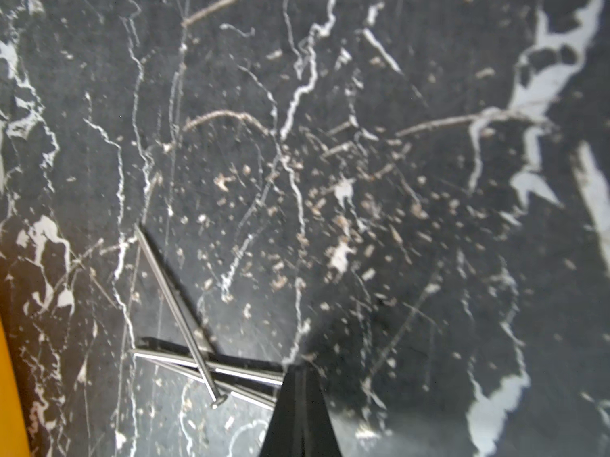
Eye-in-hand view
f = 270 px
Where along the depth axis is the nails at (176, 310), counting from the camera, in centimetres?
11.1
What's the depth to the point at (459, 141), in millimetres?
90
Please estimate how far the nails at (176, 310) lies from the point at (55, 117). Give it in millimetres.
96
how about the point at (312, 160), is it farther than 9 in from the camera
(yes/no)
no
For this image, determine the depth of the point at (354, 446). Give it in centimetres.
10.0
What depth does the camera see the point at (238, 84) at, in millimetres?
102
